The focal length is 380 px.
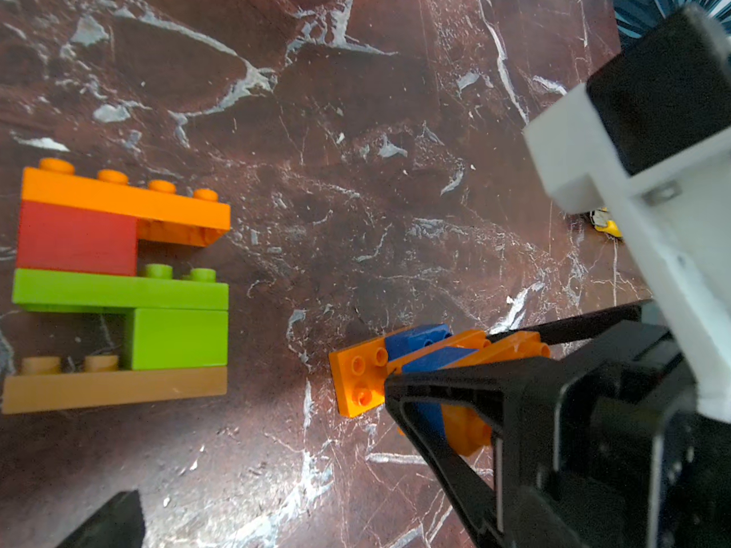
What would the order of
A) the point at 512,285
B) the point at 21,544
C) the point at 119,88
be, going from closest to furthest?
the point at 21,544, the point at 119,88, the point at 512,285

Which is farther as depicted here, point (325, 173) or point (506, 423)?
point (325, 173)

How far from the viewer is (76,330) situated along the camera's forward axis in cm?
13.2

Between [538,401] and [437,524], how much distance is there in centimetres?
17.6

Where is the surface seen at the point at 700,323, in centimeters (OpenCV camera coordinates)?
(8.0, 1.1, 10.1)

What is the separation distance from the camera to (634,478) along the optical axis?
3.59 inches

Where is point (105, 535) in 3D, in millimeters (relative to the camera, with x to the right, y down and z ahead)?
(-54, 51, 72)

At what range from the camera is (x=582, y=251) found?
40.9cm

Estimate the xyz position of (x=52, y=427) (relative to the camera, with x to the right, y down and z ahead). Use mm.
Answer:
(-112, 51, 124)

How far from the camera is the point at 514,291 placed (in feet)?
1.057

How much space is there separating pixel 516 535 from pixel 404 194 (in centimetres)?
19.1

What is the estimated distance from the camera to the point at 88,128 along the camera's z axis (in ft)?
0.472

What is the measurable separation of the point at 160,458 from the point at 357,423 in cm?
10.1

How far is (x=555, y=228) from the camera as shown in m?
0.378

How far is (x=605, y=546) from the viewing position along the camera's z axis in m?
0.075

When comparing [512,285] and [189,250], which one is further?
[512,285]

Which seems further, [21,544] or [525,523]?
[21,544]

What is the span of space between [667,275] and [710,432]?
0.125 feet

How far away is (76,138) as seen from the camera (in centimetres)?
14.1

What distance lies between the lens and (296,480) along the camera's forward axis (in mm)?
180

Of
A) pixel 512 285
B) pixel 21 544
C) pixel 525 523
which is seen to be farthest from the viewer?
pixel 512 285

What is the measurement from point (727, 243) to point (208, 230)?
15.7cm
